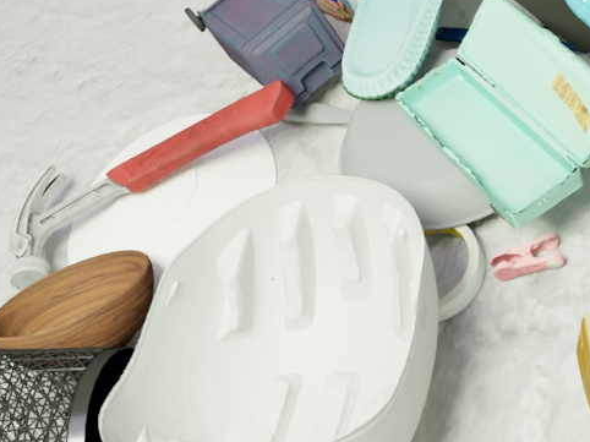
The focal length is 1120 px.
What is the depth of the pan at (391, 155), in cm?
102.3
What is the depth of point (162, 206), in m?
1.061
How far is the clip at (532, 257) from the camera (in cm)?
88.7
